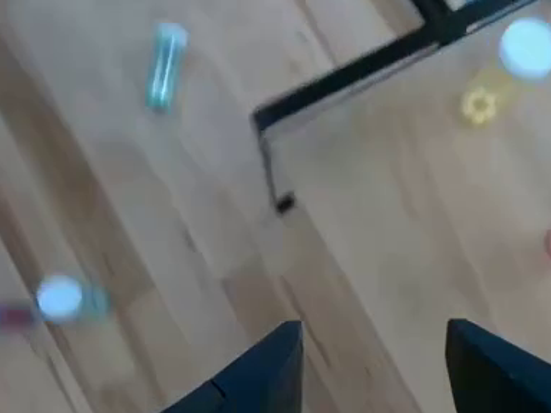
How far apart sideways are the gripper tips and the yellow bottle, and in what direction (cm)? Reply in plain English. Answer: The TCP must translate sideways to align with the yellow bottle, by 7cm right.
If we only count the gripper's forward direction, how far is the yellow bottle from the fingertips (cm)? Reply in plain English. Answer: In the gripper's forward direction, the gap from the tips to the yellow bottle measures 13cm.
